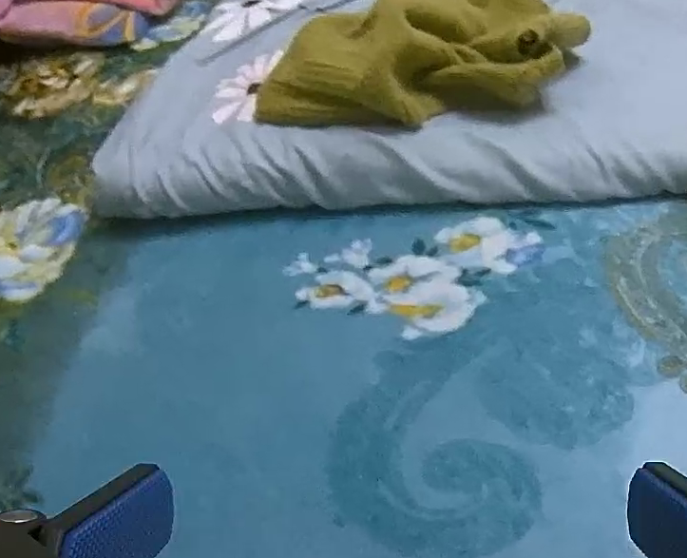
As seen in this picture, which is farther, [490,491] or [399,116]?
[399,116]

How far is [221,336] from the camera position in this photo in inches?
25.55

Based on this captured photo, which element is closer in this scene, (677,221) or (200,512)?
(200,512)

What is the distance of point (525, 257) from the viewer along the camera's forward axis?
64.3 cm

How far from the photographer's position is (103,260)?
764 mm

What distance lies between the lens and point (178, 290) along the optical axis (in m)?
0.71

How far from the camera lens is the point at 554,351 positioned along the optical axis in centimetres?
56.1

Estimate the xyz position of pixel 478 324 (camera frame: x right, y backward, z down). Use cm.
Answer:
(11.4, -59.9, 3.9)

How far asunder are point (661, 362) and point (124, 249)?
1.848 feet

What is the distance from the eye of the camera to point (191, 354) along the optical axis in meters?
0.64

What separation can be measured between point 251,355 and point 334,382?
87 millimetres

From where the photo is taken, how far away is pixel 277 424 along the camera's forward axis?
22.28 inches

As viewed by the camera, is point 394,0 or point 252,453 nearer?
point 252,453

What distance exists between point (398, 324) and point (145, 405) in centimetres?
23.4

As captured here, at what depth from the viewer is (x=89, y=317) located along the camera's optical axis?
702 millimetres

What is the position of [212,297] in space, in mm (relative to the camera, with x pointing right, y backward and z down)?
(-128, -688, 17)

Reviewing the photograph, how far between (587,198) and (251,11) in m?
0.60

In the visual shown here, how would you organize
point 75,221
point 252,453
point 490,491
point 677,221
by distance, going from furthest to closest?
1. point 75,221
2. point 677,221
3. point 252,453
4. point 490,491

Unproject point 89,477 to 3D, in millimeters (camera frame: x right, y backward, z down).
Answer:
(-215, -557, 163)

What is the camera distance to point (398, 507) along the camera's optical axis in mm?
489

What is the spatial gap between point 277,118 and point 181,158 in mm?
111

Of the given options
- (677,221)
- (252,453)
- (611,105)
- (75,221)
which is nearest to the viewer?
(252,453)

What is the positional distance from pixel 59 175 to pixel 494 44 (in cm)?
58.7
